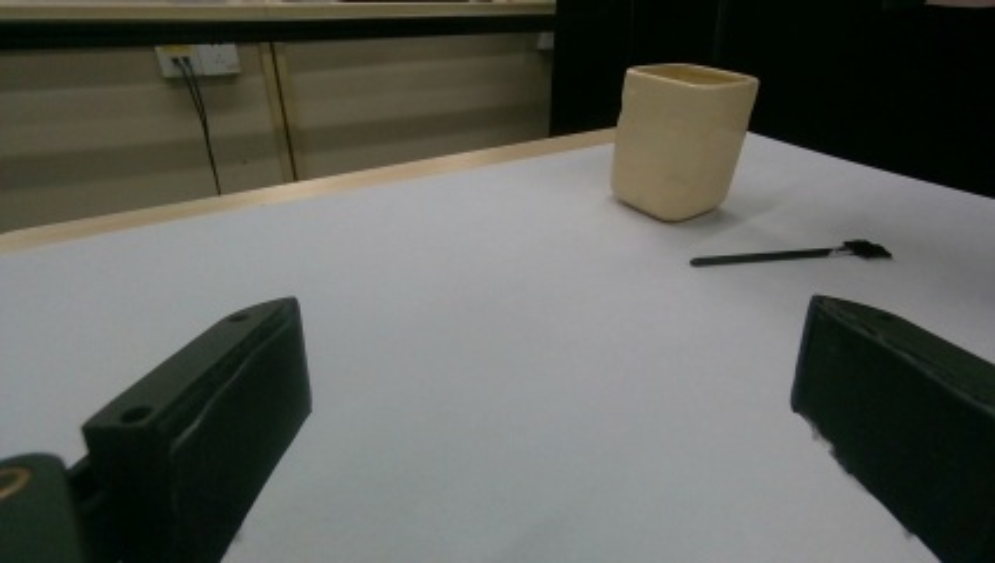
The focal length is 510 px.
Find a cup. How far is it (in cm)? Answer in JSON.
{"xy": [684, 141], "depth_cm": 37.9}
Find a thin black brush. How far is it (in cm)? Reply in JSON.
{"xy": [789, 254], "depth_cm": 37.4}
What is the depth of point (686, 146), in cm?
38.0
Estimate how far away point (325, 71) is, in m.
1.42
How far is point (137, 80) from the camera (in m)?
1.16
